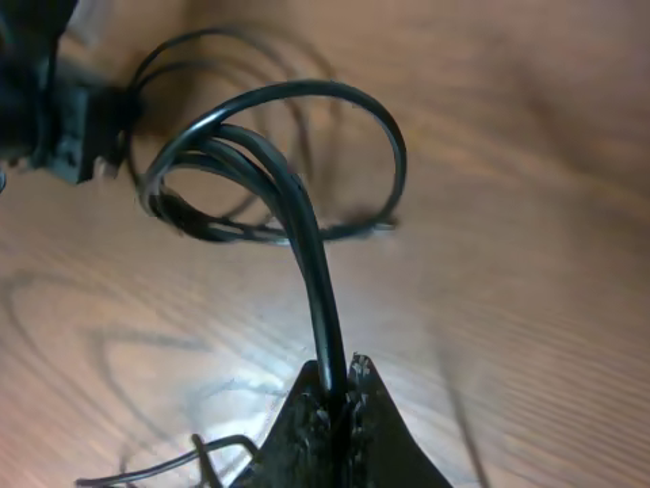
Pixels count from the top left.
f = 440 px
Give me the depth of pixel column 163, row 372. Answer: 33.0 cm.
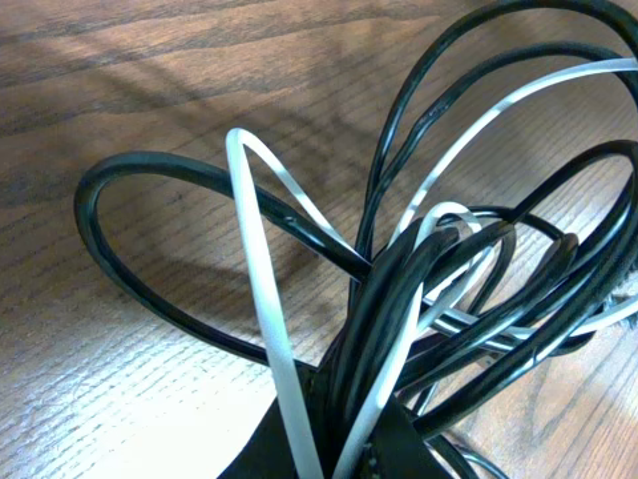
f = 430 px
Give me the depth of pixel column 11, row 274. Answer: 13.0 cm.
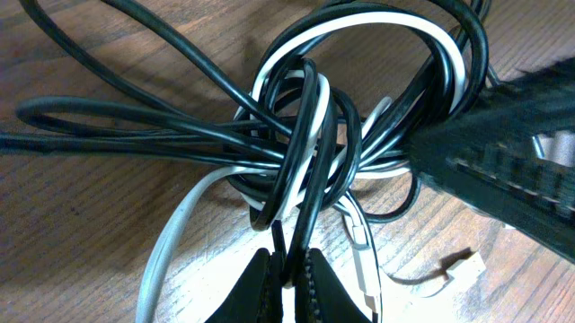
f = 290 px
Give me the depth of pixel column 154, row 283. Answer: 12.2 cm.
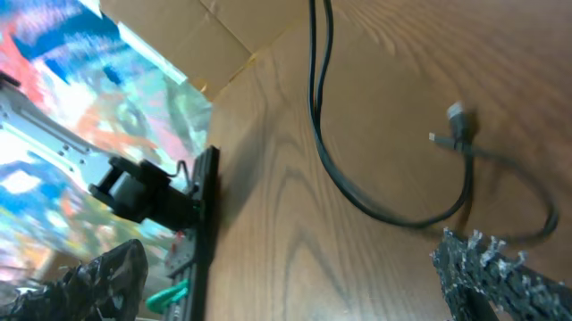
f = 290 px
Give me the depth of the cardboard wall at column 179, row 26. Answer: 82.7 cm.
